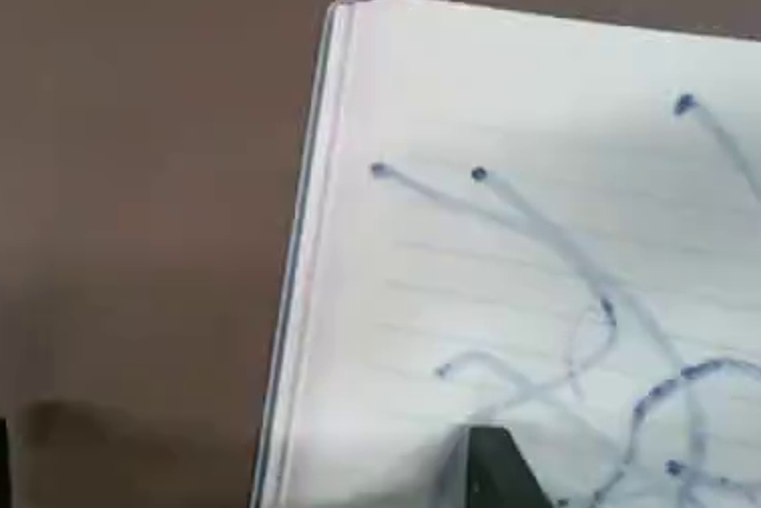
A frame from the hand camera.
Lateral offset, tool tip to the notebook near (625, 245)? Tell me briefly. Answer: 0.072 meters to the right to line up with the notebook near (625, 245).
